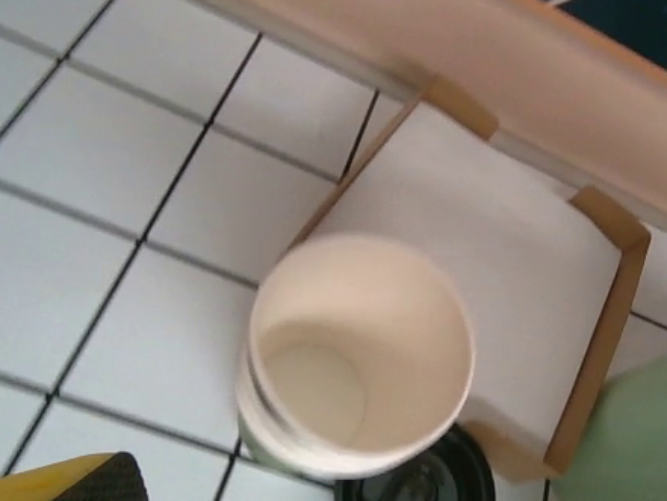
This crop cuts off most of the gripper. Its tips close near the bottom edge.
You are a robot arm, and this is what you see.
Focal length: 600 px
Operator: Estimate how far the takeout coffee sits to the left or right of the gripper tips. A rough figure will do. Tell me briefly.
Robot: About 4 centimetres left, I think.
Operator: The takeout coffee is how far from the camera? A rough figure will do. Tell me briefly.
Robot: Maybe 31 centimetres.
